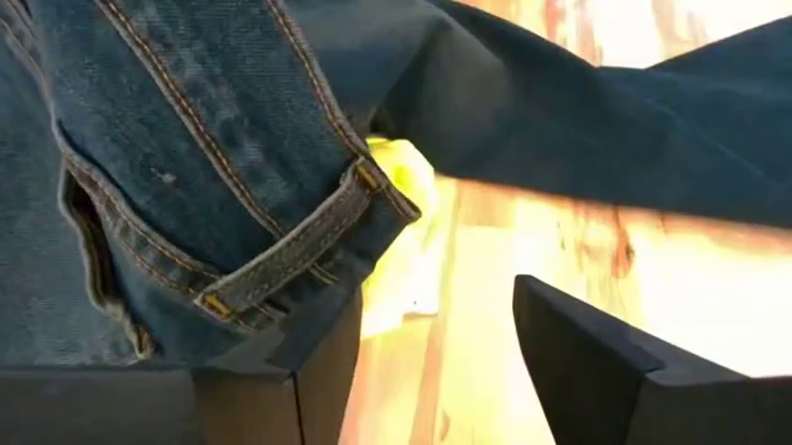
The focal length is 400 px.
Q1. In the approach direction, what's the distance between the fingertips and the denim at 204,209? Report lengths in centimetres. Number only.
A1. 2.5

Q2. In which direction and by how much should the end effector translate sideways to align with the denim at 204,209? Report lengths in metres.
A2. 0.072 left

